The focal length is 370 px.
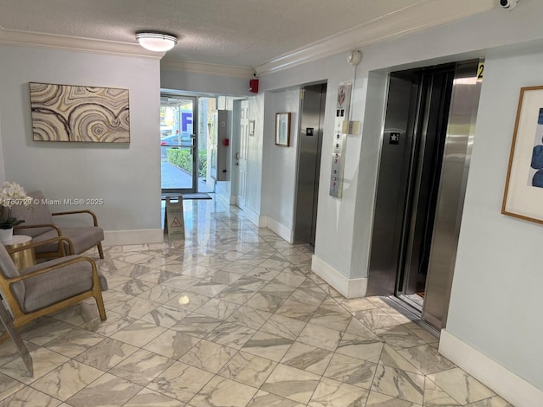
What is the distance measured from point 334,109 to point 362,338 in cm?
221

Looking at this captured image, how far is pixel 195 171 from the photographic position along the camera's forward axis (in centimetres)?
842

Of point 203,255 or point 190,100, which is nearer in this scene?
point 203,255

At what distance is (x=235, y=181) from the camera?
24.1 ft

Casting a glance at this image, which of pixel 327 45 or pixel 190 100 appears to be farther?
pixel 190 100

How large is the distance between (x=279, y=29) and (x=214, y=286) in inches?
101

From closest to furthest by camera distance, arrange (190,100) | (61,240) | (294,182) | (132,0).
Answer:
(132,0) < (61,240) < (294,182) < (190,100)

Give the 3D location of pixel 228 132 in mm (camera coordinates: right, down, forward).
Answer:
(-859, -1416, 7422)

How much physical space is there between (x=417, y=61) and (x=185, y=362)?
8.99 ft

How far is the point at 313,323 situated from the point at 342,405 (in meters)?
0.96

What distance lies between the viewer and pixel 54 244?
148 inches

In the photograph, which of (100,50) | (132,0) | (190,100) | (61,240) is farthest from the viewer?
(190,100)

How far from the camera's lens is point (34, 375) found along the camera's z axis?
2.41 m

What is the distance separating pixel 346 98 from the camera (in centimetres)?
357

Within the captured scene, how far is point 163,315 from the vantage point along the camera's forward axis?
3.22 meters

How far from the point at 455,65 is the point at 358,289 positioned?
217cm

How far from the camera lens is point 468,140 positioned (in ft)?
8.98

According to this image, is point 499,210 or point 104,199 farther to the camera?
point 104,199

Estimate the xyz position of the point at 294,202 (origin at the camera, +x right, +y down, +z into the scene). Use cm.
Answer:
(31, -2, 520)

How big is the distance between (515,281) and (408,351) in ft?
3.21

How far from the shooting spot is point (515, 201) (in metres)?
2.25

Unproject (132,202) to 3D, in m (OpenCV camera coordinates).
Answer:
(-1.80, -0.02, 4.86)

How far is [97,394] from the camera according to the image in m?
2.27
